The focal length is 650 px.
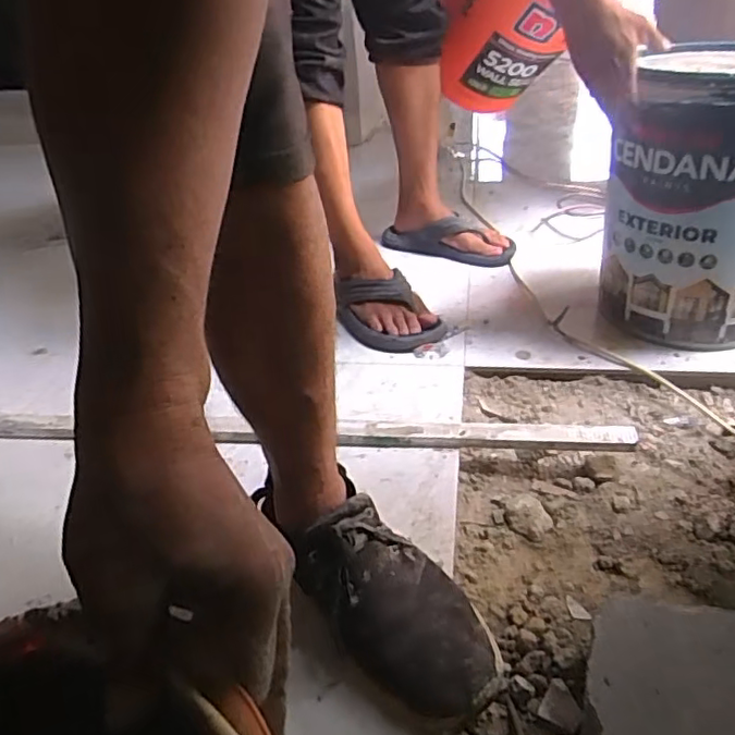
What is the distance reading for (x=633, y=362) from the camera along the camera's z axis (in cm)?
94.6

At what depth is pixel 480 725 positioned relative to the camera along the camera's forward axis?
21.82 inches

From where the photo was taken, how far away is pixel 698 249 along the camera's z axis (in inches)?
33.76

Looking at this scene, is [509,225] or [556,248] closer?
[556,248]

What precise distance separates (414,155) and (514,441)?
67.4 centimetres

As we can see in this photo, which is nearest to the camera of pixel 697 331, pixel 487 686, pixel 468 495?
pixel 487 686

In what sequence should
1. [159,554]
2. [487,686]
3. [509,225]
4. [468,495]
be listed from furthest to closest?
[509,225] → [468,495] → [487,686] → [159,554]

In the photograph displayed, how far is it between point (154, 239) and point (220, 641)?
0.161m

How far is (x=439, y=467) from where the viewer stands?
2.522 ft

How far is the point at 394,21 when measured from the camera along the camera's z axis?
1123 millimetres

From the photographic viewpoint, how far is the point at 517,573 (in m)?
0.687

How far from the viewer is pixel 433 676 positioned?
20.14 inches

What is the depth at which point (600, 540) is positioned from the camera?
0.718 meters

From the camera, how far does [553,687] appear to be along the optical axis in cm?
57.3

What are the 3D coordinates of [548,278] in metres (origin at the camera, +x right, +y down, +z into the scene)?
(0.386, -0.190, 1.334)

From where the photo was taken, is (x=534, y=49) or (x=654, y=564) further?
(x=534, y=49)

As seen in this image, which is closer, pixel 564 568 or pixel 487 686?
pixel 487 686

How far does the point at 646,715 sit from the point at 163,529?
16.32 inches

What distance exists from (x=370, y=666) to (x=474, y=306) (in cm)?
70.2

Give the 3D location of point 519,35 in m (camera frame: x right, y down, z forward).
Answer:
(0.288, -0.618, 1.163)

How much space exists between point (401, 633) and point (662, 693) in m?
0.204

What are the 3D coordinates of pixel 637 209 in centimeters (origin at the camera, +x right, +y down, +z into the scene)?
(38.6, -22.5, 88.6)

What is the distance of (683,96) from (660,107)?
3.3 cm
